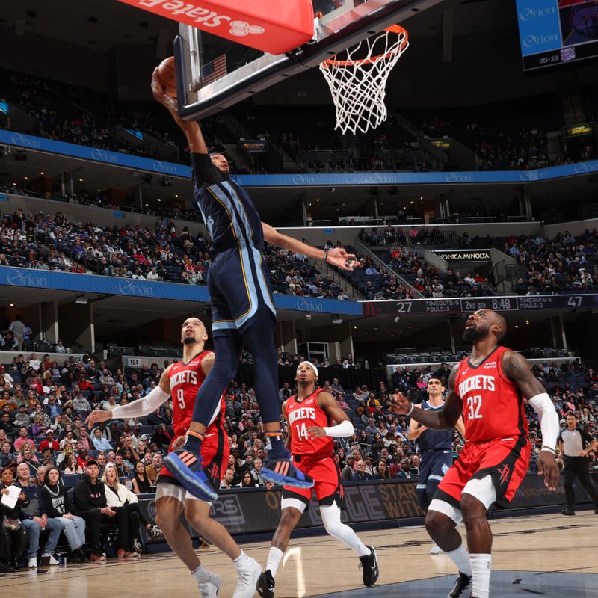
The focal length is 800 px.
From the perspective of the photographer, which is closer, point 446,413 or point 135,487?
point 446,413

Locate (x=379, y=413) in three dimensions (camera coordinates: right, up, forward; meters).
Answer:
(2.72, -3.89, 27.12)

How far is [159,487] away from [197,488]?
107cm

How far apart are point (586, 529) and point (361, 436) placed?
10944mm

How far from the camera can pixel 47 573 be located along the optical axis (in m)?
9.99

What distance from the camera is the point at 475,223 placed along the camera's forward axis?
1656 inches

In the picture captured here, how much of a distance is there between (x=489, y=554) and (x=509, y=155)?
41951mm

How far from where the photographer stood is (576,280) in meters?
37.8

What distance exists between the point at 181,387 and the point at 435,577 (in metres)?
2.90

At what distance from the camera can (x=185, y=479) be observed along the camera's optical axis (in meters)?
5.05

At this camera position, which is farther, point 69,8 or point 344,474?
point 69,8

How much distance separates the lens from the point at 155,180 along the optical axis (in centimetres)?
3766

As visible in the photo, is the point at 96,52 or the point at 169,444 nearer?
the point at 169,444

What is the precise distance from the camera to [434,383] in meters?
10.5

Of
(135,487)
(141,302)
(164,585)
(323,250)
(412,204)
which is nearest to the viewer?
(323,250)

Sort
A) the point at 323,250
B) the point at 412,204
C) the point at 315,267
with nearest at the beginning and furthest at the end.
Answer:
1. the point at 323,250
2. the point at 315,267
3. the point at 412,204

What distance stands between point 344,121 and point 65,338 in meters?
21.9

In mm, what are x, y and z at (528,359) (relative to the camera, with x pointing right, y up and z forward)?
(10490, -2746, 36562)

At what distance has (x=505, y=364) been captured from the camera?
18.7 feet

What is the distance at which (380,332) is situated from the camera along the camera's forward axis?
4194 cm

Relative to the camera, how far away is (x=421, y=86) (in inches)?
1911

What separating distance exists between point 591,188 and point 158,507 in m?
42.2

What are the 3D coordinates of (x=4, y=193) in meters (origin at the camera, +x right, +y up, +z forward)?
(-11.61, 4.14, 31.61)
